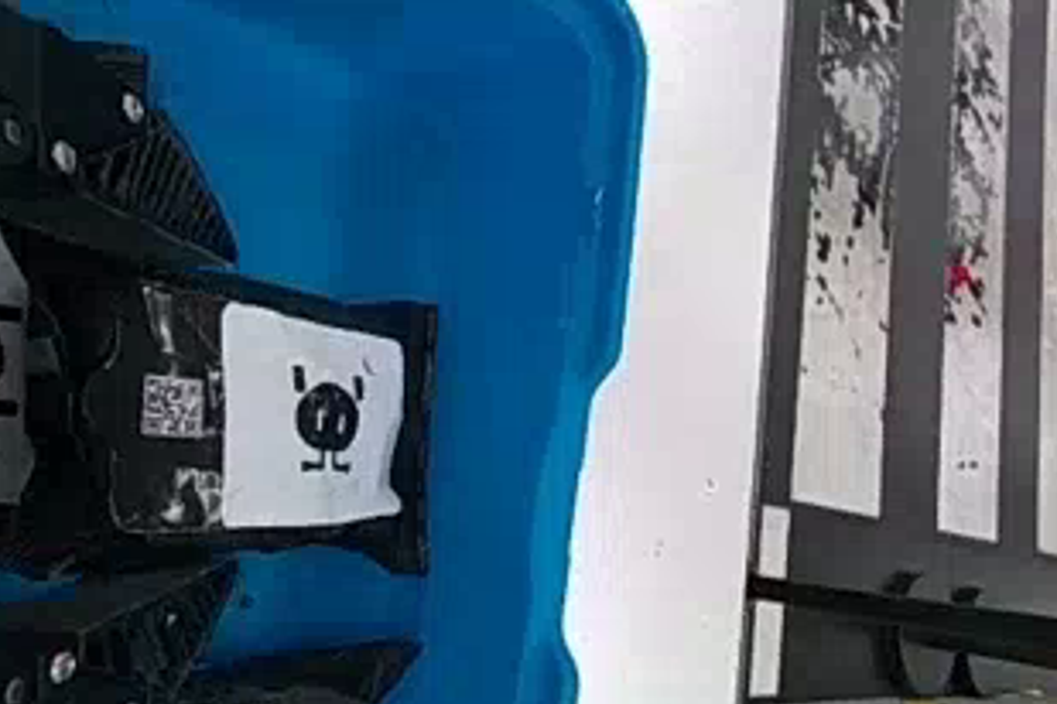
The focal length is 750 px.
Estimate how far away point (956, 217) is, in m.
2.283
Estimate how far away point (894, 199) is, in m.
2.061
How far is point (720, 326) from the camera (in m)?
0.368
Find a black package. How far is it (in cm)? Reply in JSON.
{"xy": [234, 394], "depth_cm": 17.6}
